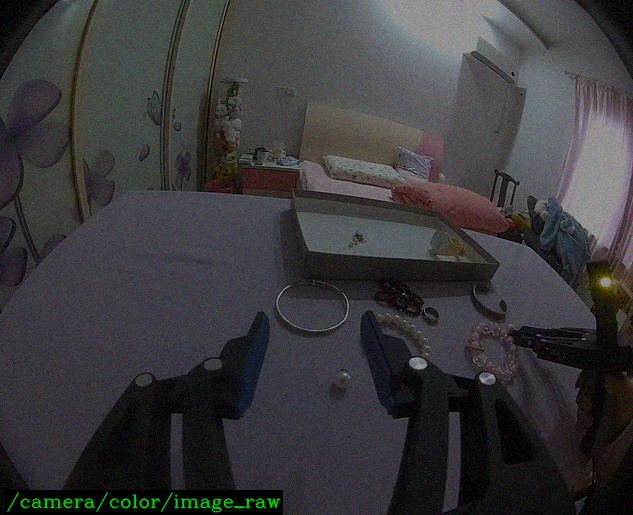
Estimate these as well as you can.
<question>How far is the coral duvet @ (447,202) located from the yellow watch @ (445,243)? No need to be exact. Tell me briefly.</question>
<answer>Around 103 centimeters.</answer>
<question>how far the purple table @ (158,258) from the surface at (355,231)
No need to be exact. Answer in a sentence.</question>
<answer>I'd say 29 centimeters.</answer>
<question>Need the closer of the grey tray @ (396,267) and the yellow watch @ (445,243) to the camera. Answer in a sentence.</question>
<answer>The nearer one is the grey tray.</answer>
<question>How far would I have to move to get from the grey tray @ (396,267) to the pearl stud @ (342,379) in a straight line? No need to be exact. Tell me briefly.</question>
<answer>About 16 centimeters apart.</answer>
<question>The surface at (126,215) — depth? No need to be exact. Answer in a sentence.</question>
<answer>I'd say 32 centimeters.</answer>
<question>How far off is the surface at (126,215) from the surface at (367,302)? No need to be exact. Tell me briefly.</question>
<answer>Close to 40 centimeters.</answer>
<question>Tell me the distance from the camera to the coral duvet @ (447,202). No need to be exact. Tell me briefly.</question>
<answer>About 119 centimeters from the camera.</answer>
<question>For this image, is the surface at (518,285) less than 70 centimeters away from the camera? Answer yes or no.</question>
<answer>Yes.</answer>
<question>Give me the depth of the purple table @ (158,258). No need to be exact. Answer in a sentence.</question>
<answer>That's 25 centimeters.</answer>
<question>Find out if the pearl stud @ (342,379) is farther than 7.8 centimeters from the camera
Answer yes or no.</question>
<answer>Yes.</answer>
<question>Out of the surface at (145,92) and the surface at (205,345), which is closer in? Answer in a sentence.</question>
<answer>The surface at (205,345) is closest.</answer>
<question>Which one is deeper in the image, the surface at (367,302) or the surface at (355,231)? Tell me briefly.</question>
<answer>the surface at (355,231)</answer>
